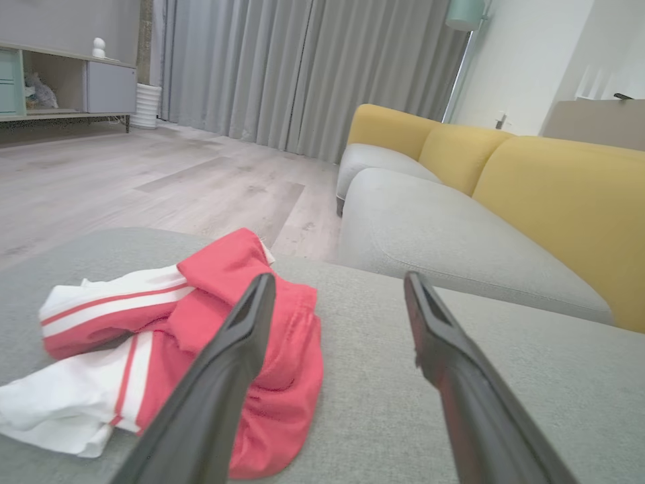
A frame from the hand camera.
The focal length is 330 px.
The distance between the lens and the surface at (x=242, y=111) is 3.52 metres.
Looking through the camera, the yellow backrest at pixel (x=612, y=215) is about 0.77 metres away.
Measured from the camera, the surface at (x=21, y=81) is 1.64 metres away.
